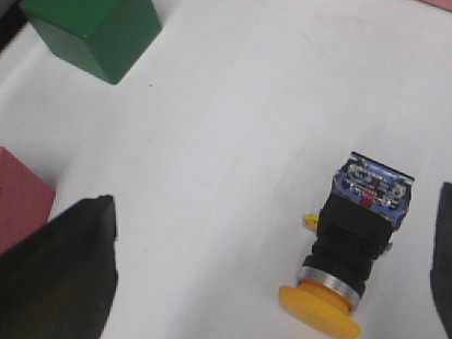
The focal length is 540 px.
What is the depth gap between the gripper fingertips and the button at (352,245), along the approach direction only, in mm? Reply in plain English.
The button at (352,245) lies ahead of the gripper tips, along the gripper axis, by 101 mm.
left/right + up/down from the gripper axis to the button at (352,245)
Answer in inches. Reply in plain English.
The alignment correction needed for the button at (352,245) in the gripper's frame is 1.5 in to the right and 2.6 in down.
